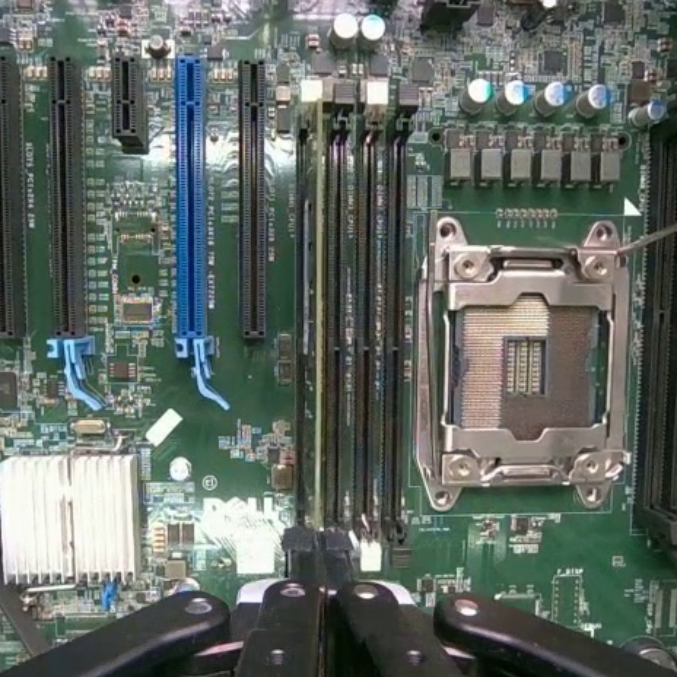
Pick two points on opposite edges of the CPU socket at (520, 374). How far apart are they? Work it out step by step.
Physical span ≈ 8.3 cm
Edge pixels: (520, 484), (522, 248)
Span in the image = sqrt((522 - 520)^2 + (484 - 248)^2) = 236 px
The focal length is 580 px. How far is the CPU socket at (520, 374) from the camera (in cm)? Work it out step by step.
Distance from the camera = focal length * physical span / span in the image = 580 * 8.3 / 236 = 20.4 cm
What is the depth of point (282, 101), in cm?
19.3
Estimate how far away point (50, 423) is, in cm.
19.8
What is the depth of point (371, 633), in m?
0.092
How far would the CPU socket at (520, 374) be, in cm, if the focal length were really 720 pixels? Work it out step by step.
Distance from the camera = focal length * physical span / span in the image = 720 * 8.3 / 236 = 25.3 cm
